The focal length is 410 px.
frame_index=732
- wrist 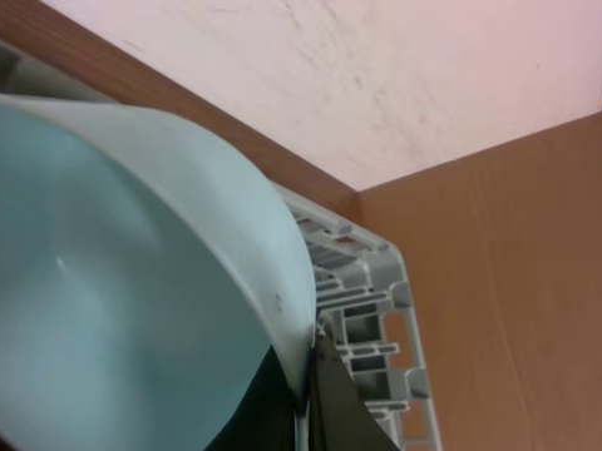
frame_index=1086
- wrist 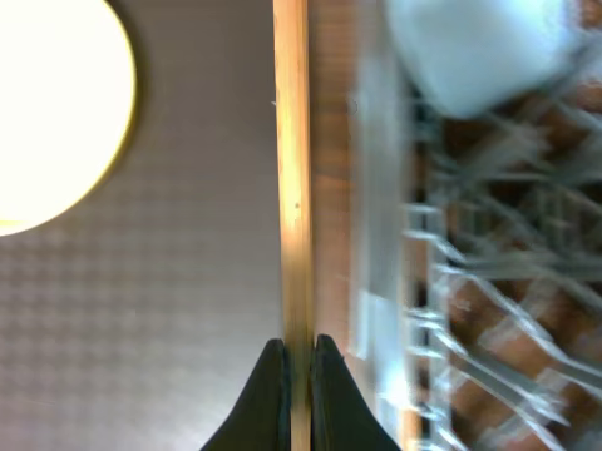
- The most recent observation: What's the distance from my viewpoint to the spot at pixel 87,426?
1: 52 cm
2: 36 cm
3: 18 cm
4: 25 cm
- 4
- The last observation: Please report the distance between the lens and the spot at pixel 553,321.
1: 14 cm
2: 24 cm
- 2
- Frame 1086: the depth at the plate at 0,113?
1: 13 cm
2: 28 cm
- 2
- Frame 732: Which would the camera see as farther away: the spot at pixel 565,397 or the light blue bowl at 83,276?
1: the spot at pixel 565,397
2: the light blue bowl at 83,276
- 1
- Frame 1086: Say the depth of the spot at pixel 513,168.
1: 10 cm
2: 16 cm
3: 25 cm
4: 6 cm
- 3
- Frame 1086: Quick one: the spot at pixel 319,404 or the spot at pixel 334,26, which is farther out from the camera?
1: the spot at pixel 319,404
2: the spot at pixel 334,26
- 2
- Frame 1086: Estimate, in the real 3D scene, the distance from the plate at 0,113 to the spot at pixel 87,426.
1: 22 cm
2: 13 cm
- 1
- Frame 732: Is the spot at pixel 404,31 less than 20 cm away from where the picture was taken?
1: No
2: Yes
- 1
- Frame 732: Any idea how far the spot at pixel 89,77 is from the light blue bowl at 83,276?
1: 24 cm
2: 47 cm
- 1
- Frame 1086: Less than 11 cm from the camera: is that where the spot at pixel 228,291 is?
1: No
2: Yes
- 1
